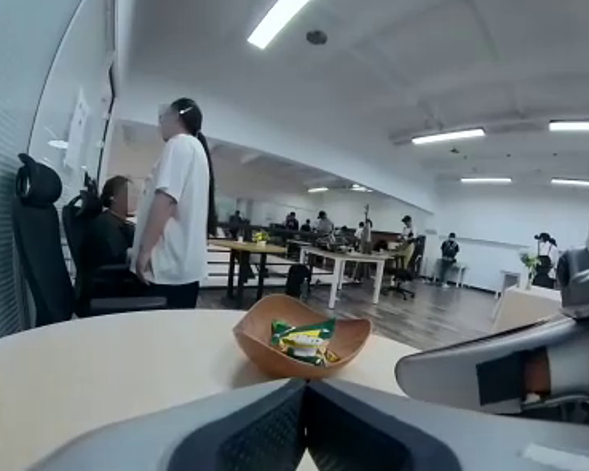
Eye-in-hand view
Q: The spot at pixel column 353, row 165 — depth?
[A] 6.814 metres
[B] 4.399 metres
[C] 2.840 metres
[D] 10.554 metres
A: B
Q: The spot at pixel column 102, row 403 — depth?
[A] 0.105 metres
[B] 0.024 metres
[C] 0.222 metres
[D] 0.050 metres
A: C
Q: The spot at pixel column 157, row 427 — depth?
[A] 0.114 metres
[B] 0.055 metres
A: B
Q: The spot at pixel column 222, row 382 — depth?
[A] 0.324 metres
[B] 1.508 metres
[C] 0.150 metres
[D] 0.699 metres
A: A
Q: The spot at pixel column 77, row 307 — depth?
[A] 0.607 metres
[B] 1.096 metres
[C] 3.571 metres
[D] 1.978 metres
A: B
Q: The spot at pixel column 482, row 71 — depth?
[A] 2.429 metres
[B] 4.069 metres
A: A
